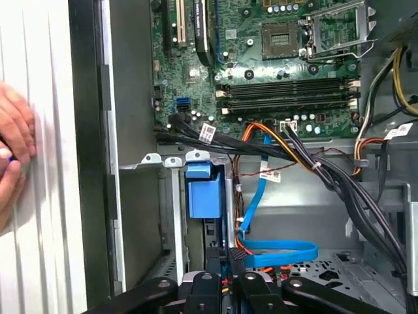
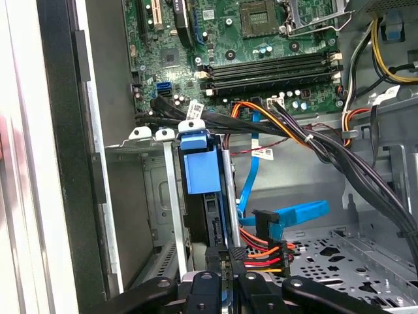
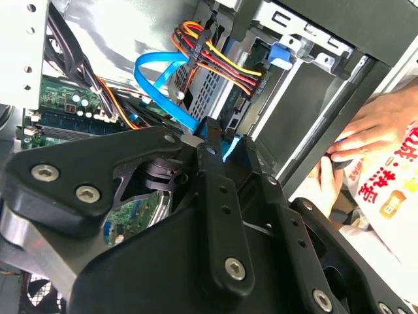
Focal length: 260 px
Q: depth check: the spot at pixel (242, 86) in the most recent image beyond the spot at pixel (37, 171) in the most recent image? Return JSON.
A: {"estimate": true}
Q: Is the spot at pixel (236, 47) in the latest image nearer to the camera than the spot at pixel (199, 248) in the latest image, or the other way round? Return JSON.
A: {"estimate": "spot at pixel (199, 248) in the latest image"}
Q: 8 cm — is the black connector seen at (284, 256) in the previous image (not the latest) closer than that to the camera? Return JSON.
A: {"estimate": false}
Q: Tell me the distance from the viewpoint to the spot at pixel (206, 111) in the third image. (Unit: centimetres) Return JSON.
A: {"estimate_cm": 21.7}
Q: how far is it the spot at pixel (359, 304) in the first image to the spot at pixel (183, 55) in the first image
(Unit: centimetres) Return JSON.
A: {"estimate_cm": 30.5}
